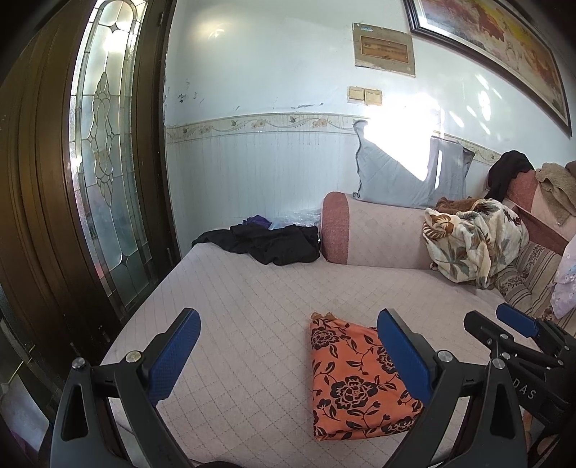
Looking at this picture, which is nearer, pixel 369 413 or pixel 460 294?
pixel 369 413

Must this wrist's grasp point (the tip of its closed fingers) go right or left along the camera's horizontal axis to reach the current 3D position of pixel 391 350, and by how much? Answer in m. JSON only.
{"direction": "right", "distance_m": 0.050}

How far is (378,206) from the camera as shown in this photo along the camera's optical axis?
84.3 cm

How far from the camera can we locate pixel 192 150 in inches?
39.09

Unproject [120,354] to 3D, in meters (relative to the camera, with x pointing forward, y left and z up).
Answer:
(0.365, 0.400, -0.256)

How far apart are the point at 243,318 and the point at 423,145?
0.974 m

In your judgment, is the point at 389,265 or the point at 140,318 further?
the point at 389,265

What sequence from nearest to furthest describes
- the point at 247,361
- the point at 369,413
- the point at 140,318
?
1. the point at 369,413
2. the point at 247,361
3. the point at 140,318

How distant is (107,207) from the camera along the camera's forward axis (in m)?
0.639

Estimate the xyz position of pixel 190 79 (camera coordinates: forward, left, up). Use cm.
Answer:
(81.2, 50.1, 87.1)

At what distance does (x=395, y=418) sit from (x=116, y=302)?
1.008 m

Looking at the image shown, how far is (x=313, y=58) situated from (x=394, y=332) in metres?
1.118

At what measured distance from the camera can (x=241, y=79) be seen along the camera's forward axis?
0.813 meters

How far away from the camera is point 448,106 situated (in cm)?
70.5

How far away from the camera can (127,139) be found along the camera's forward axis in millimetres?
664

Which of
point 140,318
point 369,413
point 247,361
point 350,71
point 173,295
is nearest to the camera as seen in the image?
point 369,413

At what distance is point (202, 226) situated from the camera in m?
1.189

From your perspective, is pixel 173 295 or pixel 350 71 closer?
pixel 173 295

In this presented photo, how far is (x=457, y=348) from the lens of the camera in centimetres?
39.3

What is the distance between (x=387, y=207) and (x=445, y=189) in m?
0.324

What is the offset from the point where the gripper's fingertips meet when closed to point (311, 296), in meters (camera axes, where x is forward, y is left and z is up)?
(0.485, -0.071, -0.108)

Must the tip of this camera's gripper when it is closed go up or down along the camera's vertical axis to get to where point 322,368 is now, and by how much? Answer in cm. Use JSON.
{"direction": "down", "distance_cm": 17.9}

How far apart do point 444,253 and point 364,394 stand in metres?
0.641

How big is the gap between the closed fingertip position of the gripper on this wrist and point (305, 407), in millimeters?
311

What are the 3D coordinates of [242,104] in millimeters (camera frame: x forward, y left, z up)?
(872, 210, 677)

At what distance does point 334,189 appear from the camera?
999mm

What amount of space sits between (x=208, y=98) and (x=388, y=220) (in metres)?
1.016
